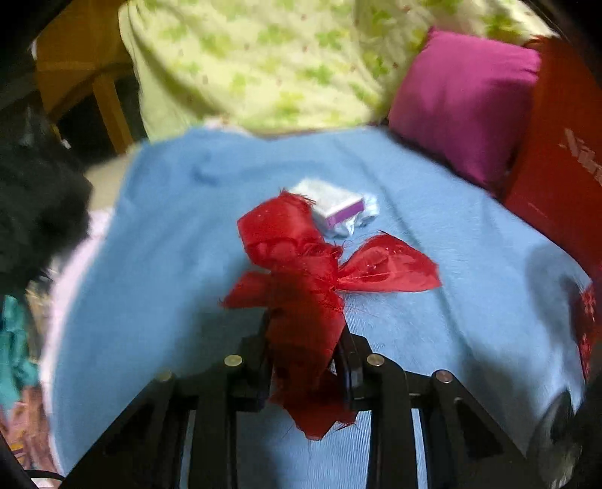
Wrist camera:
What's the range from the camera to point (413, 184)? Approx. 317 millimetres
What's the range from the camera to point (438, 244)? Approx. 227 millimetres
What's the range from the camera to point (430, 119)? Approx. 341 millimetres
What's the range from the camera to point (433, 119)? Approx. 332 millimetres
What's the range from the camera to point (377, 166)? Approx. 359 millimetres
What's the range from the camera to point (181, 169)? Approx. 411 millimetres
